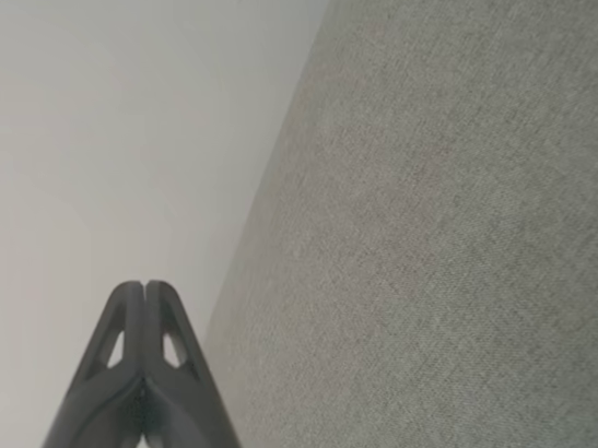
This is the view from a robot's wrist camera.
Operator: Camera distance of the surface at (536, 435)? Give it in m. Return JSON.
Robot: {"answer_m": 0.169}
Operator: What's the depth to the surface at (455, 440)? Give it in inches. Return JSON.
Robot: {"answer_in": 7.5}
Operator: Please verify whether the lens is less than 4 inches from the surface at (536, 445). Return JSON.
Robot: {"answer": false}
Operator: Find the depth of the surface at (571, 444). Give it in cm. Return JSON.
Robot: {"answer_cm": 16.1}
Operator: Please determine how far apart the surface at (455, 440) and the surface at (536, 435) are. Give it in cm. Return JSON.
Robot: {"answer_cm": 2.9}
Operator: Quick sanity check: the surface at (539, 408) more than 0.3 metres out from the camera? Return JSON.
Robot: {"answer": false}
